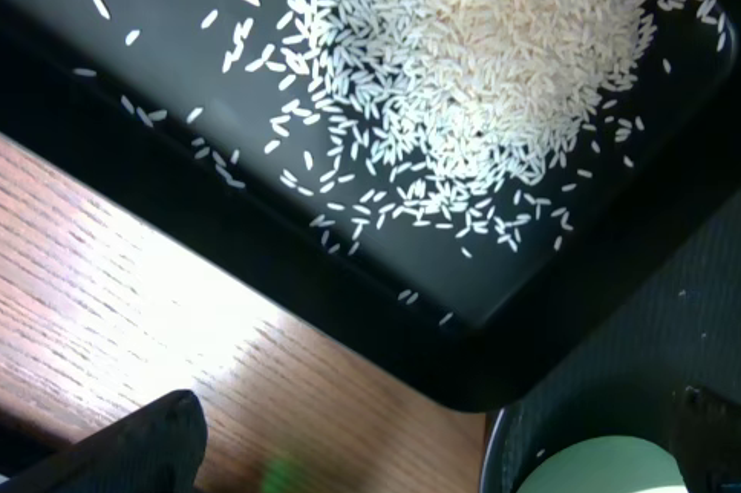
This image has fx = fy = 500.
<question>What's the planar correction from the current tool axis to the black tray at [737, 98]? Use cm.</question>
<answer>The gripper should go 11.4 cm right and 3.7 cm up.</answer>
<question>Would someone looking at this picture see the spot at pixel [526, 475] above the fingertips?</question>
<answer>No.</answer>
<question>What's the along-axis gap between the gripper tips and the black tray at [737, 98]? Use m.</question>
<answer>Around 0.123 m to go.</answer>
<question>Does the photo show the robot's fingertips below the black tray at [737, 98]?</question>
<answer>Yes.</answer>
